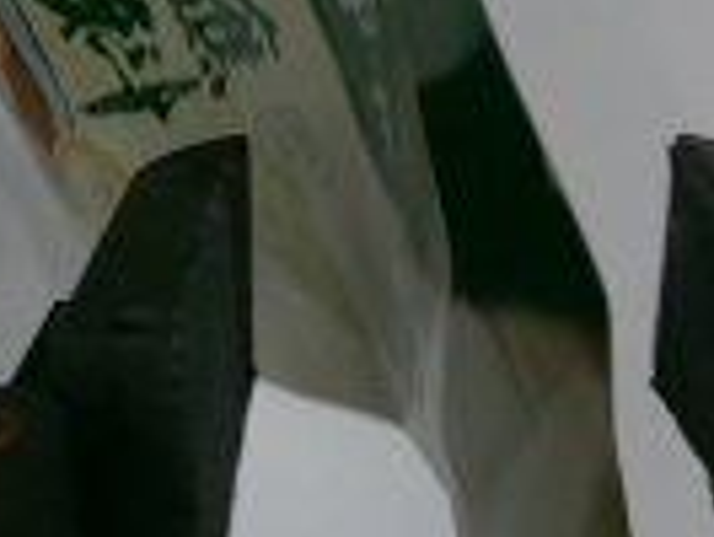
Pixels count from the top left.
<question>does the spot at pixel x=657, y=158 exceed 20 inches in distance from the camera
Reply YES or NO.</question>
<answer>NO</answer>
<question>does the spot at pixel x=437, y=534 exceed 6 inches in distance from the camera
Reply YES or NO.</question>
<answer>YES</answer>
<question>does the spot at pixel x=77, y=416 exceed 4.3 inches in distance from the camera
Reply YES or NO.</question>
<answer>NO</answer>
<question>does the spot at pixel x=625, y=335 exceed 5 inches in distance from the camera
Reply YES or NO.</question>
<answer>YES</answer>
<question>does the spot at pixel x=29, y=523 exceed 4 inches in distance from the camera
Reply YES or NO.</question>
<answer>NO</answer>
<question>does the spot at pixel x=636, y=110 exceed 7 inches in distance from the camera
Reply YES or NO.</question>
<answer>YES</answer>
